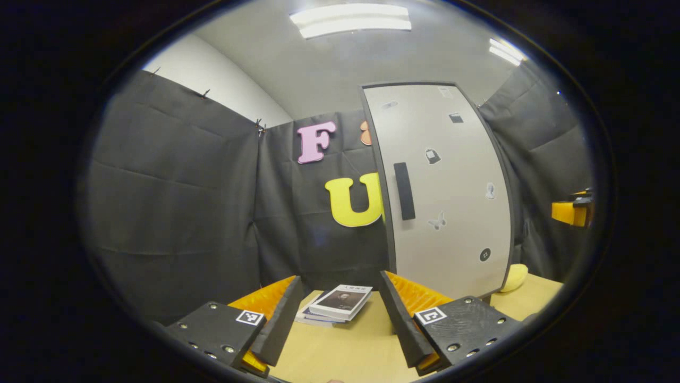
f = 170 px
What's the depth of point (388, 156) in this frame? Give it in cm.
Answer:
approx. 41.4 cm
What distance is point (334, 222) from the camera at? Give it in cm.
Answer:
approx. 94.3 cm
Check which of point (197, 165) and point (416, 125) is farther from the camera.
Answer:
point (197, 165)
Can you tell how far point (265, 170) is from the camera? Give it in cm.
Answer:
approx. 108.0 cm
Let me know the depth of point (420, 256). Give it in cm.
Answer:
approx. 34.9 cm
